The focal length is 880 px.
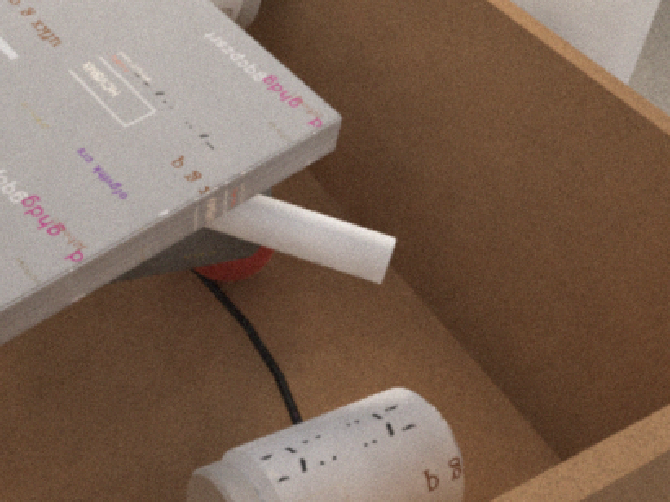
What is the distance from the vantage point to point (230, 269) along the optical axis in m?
0.552

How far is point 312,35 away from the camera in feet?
2.017

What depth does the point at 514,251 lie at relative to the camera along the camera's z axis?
0.490 metres

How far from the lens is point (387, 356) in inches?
21.79

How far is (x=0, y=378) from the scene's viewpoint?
51.0 cm

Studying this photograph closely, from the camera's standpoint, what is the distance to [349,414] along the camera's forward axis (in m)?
0.429

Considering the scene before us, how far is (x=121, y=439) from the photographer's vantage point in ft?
1.605

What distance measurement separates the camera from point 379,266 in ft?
1.465

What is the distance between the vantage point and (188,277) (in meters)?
0.585
